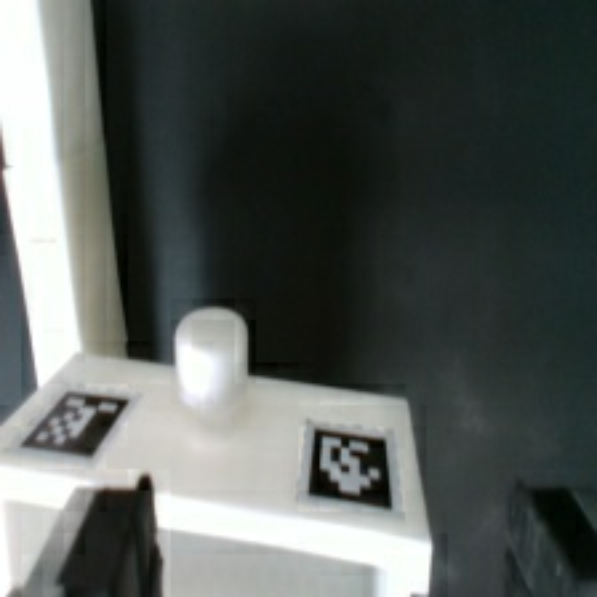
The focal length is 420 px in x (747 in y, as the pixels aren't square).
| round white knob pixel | column 214, row 361 |
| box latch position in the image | no box latch in this image |
